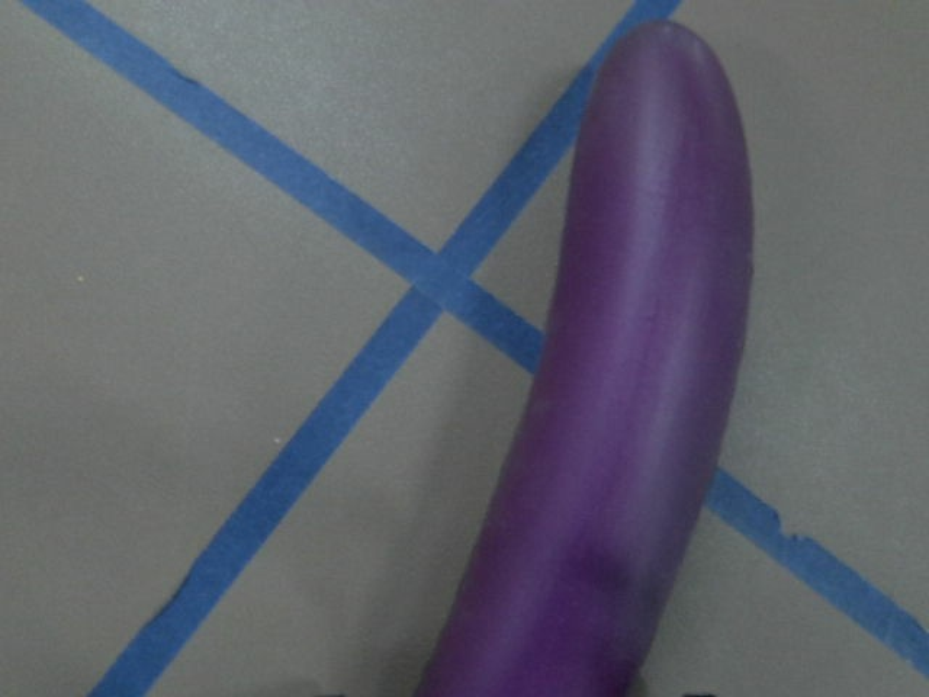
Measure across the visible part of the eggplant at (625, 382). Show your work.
True span ~ 3.8 cm
Endpoints: (542, 358), (727, 412)
Apparent span = sqrt((727 - 542)**2 + (412 - 358)**2) = 193 px
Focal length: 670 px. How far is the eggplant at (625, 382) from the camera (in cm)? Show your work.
Depth = focal length * true span / apparent span = 670 * 3.8 / 193 = 13.2 cm
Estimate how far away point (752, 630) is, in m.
0.160
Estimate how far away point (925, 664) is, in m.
0.162
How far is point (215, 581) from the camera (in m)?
0.154
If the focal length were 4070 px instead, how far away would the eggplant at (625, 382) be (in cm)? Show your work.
Depth = focal length * true span / apparent span = 4070 * 3.8 / 193 = 80.1 cm
